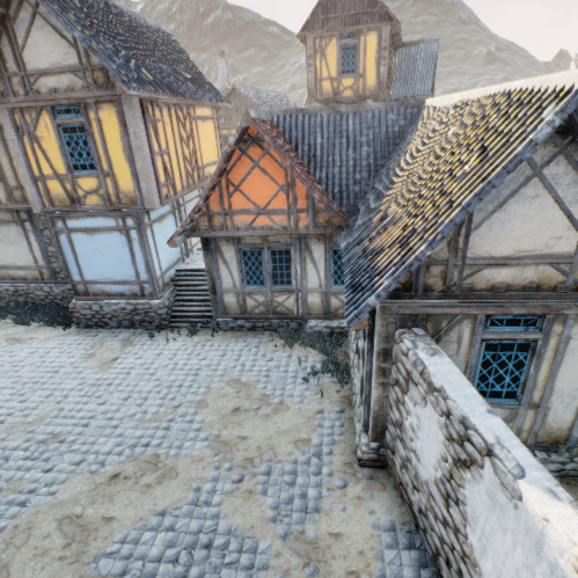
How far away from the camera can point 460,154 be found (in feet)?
18.9

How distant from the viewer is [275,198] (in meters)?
9.99

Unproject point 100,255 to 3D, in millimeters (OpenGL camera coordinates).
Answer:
(-6105, 1061, -12039)

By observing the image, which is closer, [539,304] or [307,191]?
[539,304]

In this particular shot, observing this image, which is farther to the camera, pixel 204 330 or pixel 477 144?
pixel 204 330

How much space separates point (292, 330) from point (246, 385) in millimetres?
2551

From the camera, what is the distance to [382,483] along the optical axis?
676 centimetres

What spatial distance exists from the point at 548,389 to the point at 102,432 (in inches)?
357

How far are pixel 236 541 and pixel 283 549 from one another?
782 millimetres

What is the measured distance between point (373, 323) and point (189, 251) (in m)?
10.6

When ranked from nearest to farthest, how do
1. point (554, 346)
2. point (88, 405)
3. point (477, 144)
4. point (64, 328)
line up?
point (477, 144)
point (554, 346)
point (88, 405)
point (64, 328)

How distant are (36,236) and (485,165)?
48.4ft

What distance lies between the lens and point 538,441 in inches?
266

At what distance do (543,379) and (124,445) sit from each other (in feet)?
27.3

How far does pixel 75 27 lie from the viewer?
893 centimetres

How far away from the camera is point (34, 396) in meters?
9.66

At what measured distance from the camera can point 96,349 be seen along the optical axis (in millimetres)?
11686

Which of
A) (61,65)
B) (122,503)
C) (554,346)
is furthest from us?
(61,65)

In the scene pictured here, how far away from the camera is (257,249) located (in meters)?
11.2

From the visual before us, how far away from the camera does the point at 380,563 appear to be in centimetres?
550

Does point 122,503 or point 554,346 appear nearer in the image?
point 554,346

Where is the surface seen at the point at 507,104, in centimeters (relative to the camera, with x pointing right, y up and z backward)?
(312, 261, -542)

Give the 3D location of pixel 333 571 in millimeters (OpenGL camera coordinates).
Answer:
(668, -4296, -5429)
